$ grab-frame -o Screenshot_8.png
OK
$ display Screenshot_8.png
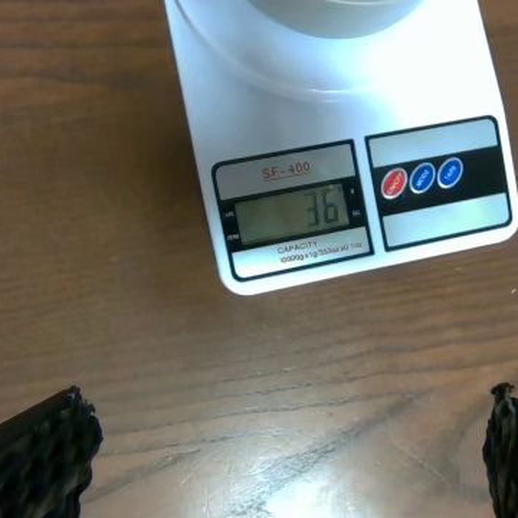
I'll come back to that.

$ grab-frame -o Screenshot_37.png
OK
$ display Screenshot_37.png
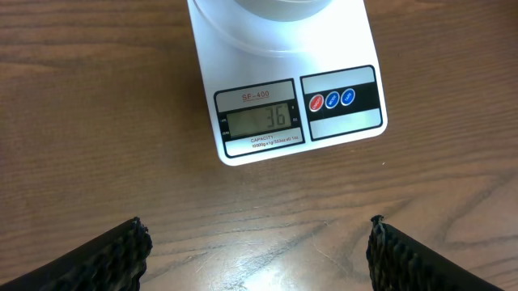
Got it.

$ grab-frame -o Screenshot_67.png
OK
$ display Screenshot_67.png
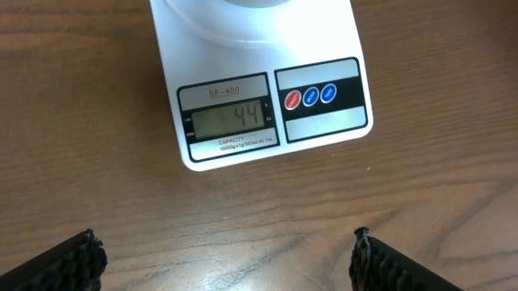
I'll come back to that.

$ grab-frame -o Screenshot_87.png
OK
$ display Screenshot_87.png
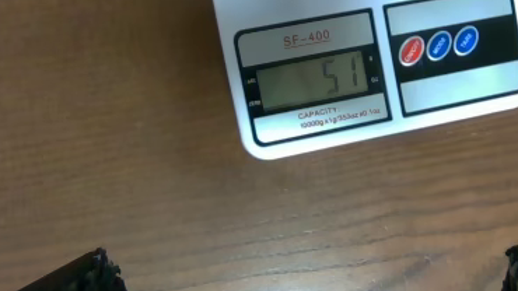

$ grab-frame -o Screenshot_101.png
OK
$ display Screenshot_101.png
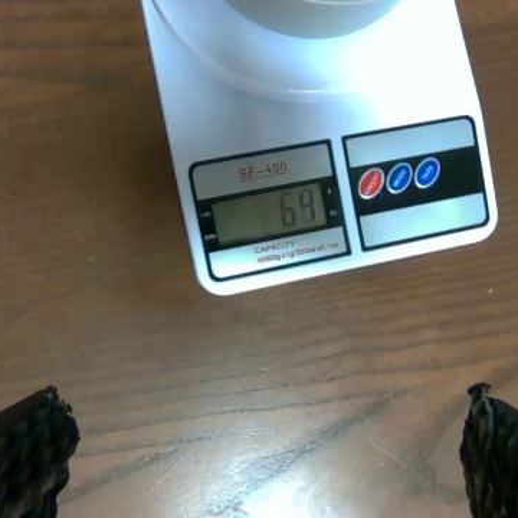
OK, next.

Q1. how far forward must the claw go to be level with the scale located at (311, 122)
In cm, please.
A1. About 15 cm along the axis.

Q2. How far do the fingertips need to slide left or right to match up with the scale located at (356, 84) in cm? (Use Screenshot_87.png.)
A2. It comes to 2 cm right.

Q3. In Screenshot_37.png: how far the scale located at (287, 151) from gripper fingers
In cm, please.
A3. The fingertips are 13 cm from the scale located at (287, 151).

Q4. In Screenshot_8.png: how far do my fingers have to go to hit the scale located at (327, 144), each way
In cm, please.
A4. 2 cm right, 2 cm up and 15 cm forward to reach the scale located at (327, 144).

